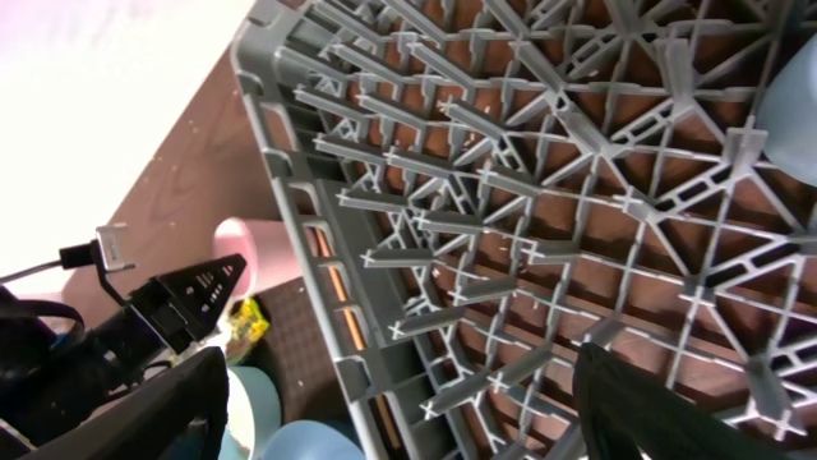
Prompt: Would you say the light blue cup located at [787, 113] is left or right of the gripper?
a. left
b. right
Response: b

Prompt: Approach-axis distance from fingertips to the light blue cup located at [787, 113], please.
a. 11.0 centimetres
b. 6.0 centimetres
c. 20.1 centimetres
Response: a

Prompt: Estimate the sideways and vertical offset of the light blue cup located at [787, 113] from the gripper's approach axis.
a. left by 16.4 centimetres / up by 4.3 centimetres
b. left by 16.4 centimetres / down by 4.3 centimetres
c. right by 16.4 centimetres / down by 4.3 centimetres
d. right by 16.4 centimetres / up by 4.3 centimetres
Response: d

